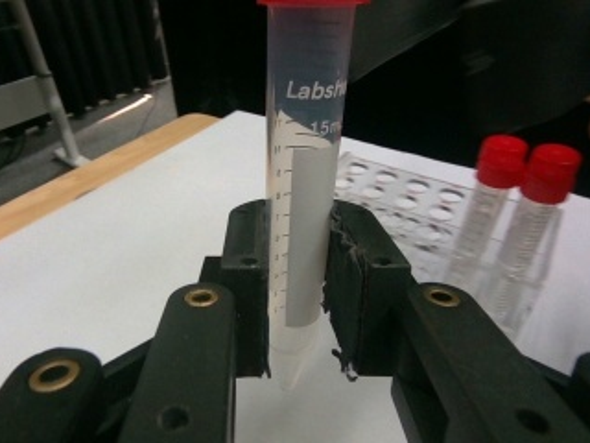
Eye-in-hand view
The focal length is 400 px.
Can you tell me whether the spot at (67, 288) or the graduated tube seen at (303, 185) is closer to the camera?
Looks like the graduated tube seen at (303, 185).
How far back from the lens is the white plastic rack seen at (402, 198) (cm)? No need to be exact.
The white plastic rack seen at (402, 198) sits about 29 centimetres away.
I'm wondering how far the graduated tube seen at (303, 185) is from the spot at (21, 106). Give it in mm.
~1821 millimetres
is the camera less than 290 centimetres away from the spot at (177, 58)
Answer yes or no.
yes
